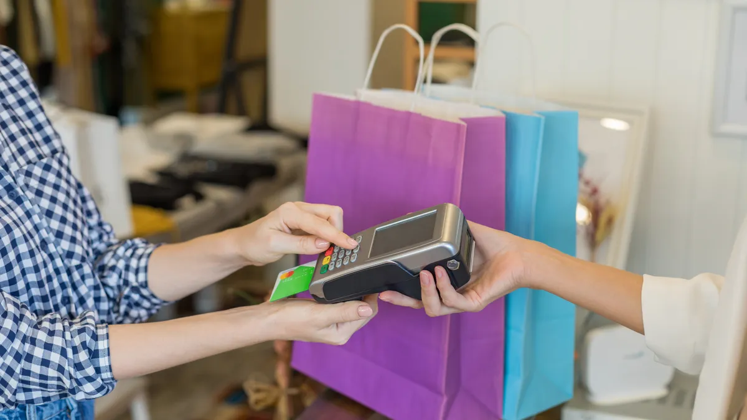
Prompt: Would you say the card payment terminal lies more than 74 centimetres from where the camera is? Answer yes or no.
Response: Yes

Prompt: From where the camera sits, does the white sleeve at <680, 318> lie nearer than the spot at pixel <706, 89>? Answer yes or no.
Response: Yes

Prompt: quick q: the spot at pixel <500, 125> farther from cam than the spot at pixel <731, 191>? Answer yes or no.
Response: No

